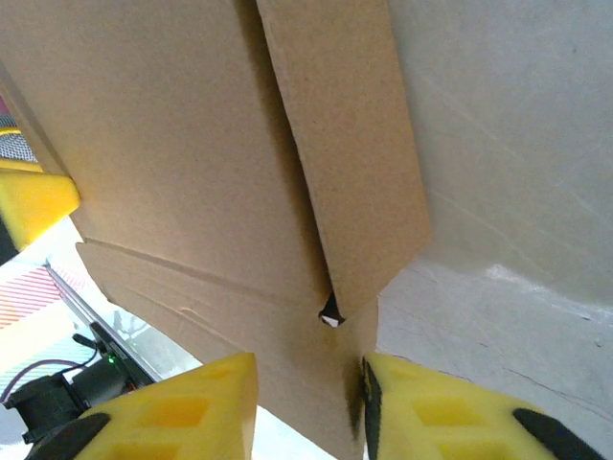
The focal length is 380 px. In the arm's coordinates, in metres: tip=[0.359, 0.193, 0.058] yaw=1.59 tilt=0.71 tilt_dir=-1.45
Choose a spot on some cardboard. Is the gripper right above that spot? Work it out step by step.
Cardboard: pixel (173, 144)
Where the gripper would land: (318, 362)
Gap right in the image ≈ -0.048 m
Gap up in the image ≈ 0.048 m
Image right, in the arm's axes = (cos(yaw), sin(yaw)) = (cos(1.59), sin(1.59)) = (-0.019, 1.000)
Image up, in the arm's axes = (-sin(yaw), cos(yaw)) = (-1.000, -0.019)
Move = gap right × image right + gap up × image up = -0.048 × (-0.019, 1.000) + 0.048 × (-1.000, -0.019) = (-0.047, -0.049) m
New position = tip + move = (0.359, 0.193) + (-0.047, -0.049) = (0.312, 0.144) m
Distance to move = √((-0.047)² + (-0.049)²) = 0.068 m
Lined up (within 0.02 m)? 0.068 ≥ 0.02, so no
